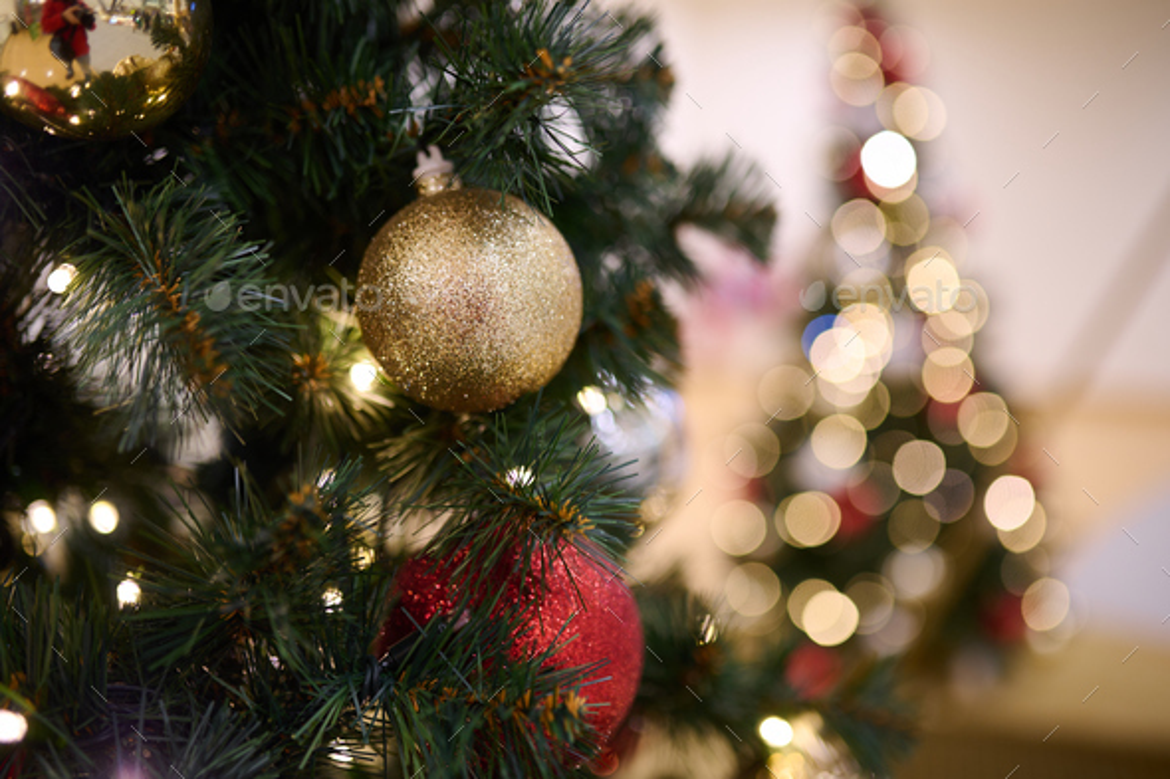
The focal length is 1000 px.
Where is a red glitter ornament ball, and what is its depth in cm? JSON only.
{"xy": [546, 619], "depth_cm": 30.6}
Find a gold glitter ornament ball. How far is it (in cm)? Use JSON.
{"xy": [468, 300], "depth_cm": 30.7}
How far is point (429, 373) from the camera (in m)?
0.31
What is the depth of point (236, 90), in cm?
32.9
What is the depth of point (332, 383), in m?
0.33
